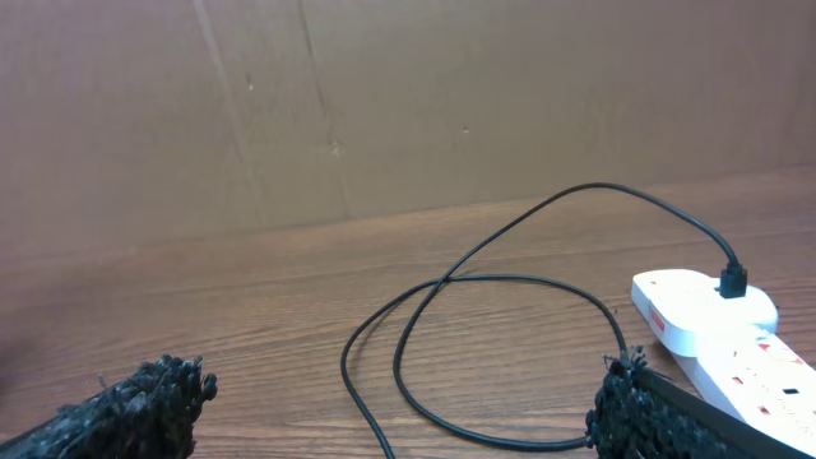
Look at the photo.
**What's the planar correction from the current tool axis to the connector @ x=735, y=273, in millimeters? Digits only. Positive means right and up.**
(215, -67)

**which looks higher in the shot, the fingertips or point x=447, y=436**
the fingertips

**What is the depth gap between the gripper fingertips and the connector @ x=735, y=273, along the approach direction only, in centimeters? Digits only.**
16.1

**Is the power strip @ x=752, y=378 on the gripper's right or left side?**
right

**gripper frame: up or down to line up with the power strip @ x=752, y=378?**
down

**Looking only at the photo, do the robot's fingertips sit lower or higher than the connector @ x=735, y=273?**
lower

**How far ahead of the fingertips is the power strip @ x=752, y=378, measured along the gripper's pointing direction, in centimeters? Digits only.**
12.4

